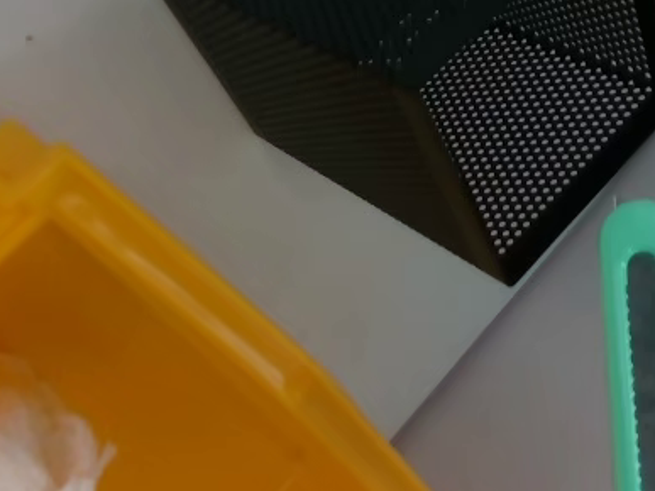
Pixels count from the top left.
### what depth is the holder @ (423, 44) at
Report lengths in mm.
about 206 millimeters

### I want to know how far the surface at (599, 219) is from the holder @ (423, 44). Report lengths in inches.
about 10.7 inches

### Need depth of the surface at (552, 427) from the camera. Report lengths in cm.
about 40.9 centimeters

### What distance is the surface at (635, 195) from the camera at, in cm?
about 45.3 centimeters

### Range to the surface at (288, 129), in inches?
about 11.3 inches

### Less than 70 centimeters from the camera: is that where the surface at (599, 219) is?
yep

